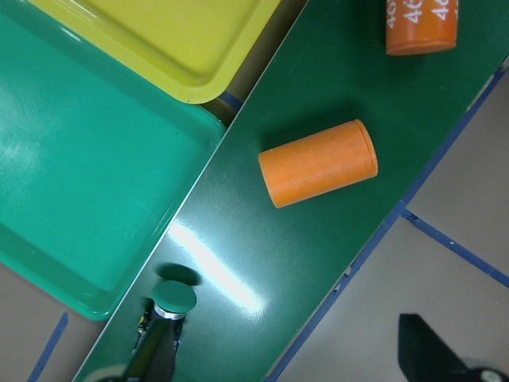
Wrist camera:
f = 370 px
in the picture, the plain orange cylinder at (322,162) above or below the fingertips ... above
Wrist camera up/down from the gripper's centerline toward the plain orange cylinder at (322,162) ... up
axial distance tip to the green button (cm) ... 16
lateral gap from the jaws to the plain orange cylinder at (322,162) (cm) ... 3 to the right
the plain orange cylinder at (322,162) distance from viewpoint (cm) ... 26
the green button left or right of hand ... left
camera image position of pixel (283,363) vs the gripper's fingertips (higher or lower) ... lower
